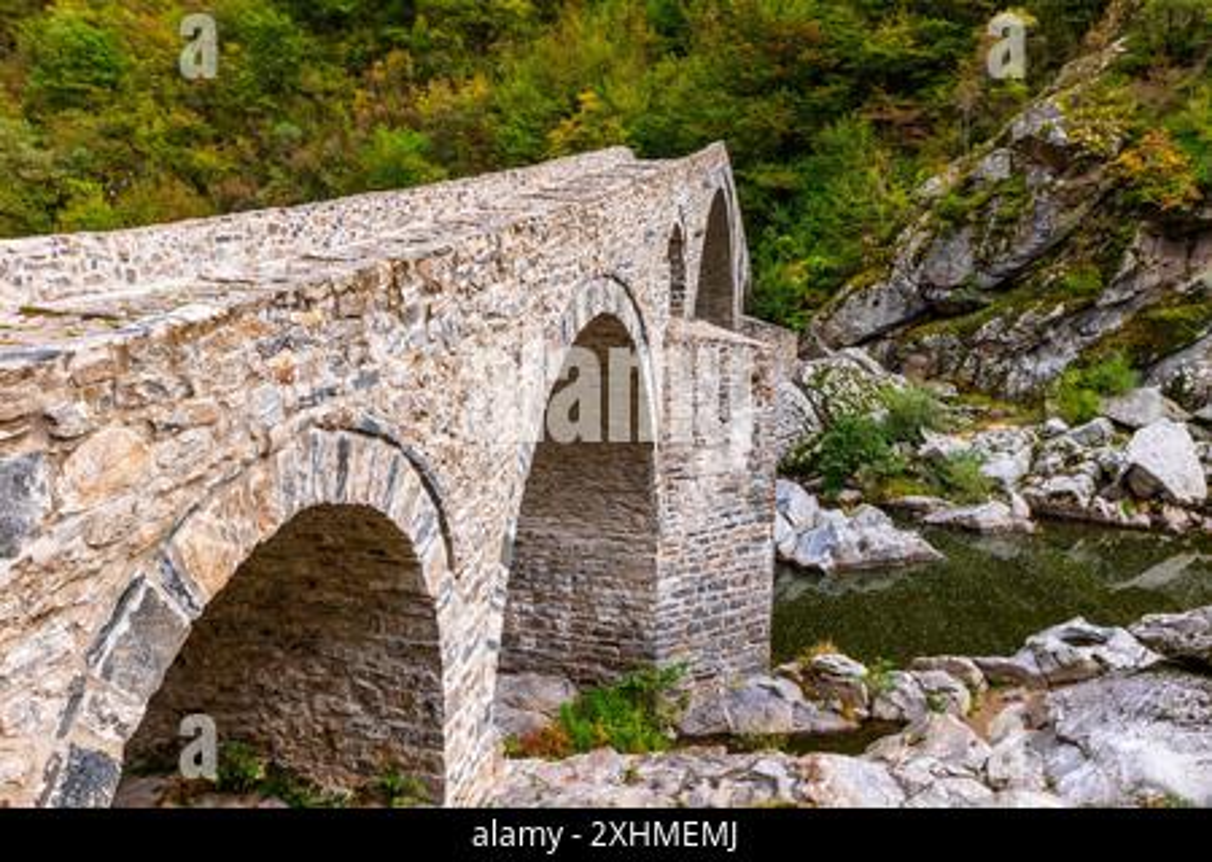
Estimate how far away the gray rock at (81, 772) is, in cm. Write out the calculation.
Endpoints: (98, 750), (78, 808)
Physical span ≈ 15.5 cm
Apparent span = √((98 − 78)² + (808 − 750)²) = 61 px
Focal length ≈ 1070 px
Depth = focal length × physical span ÷ apparent span = 1070 × 15.5 ÷ 61 = 271.9 cm
